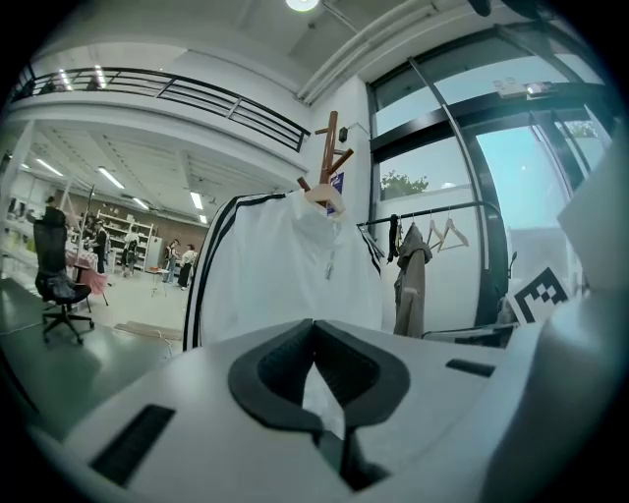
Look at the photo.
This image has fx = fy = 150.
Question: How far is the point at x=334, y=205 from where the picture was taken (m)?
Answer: Close to 0.39 meters.

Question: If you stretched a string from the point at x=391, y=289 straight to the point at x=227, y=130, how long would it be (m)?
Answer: They're about 2.70 meters apart.

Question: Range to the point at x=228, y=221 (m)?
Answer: 0.26 meters, roughly.

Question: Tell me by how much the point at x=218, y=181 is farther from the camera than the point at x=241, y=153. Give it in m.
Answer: Around 1.07 meters, I think.

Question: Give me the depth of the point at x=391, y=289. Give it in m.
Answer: 1.21 meters, roughly.

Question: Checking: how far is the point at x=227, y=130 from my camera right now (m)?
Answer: That's 1.49 meters.

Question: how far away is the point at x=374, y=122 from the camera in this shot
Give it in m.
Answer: 1.68 meters from the camera.

